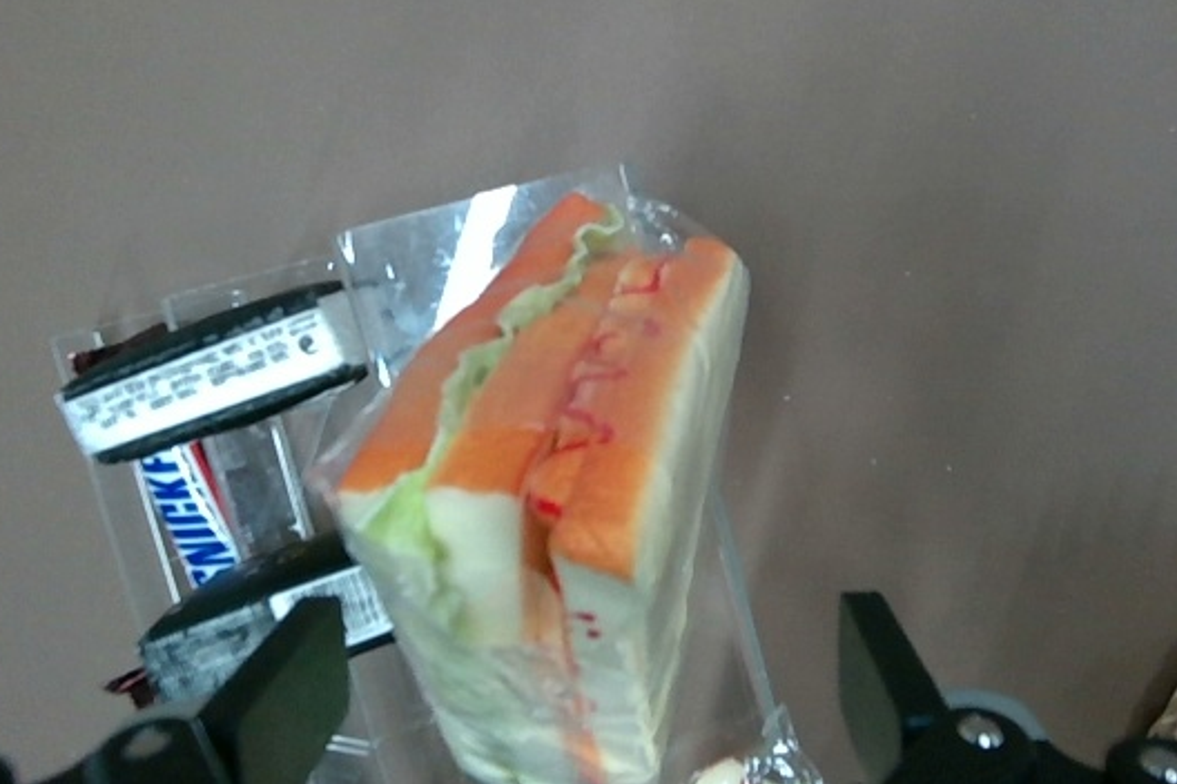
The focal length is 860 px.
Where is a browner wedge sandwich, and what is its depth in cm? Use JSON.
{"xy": [522, 491], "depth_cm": 11.3}
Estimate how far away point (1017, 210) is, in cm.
36.6
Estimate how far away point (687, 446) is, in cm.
13.2
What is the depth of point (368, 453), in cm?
12.1
